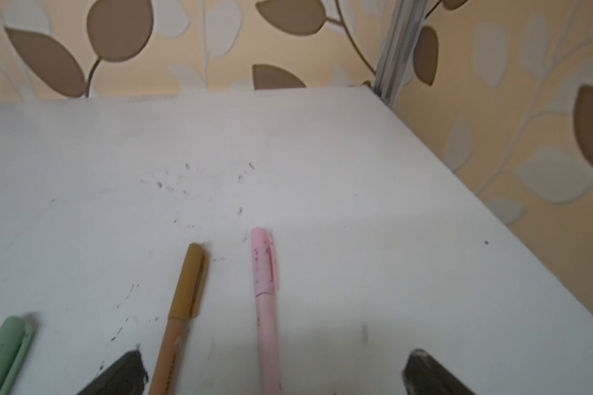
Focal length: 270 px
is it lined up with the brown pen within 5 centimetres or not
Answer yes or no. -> no
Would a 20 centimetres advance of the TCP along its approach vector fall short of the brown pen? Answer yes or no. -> no
